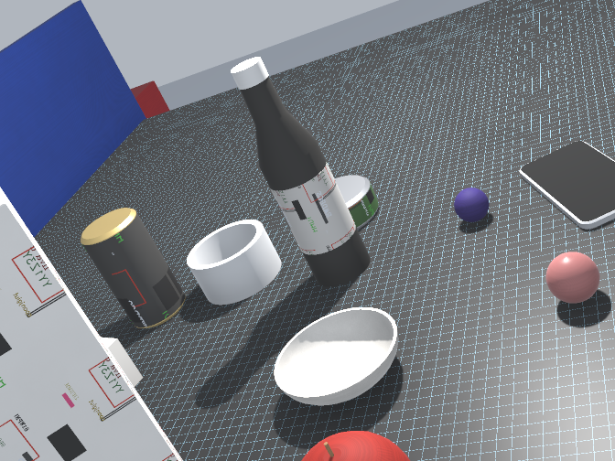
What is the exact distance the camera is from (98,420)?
56.5cm

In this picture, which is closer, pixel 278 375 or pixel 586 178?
pixel 278 375

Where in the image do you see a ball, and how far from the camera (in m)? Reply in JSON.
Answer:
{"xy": [573, 277], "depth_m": 0.609}

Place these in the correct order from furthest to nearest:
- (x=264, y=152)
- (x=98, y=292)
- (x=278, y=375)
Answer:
(x=98, y=292) > (x=264, y=152) > (x=278, y=375)

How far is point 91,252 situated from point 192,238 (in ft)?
0.725

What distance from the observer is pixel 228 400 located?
2.350ft

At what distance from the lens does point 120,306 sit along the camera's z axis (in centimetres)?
97.2

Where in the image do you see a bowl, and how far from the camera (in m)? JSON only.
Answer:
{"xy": [338, 356], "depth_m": 0.697}

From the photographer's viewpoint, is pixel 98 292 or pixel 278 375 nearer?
pixel 278 375

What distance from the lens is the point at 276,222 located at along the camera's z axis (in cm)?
99.1

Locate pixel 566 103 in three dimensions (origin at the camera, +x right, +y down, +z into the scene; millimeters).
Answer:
(300, -147, 939)

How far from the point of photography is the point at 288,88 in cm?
146.0

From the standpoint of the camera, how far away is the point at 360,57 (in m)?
1.441

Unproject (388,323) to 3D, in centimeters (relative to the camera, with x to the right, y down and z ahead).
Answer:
(6.7, 7.7, 67.2)

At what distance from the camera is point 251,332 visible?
0.798 metres

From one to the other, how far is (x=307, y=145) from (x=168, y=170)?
0.635 metres

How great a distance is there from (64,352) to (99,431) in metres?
0.066

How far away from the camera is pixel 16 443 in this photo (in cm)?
54.5

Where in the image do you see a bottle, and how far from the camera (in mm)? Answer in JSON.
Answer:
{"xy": [301, 182], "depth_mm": 753}

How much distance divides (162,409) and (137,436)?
6.61 inches
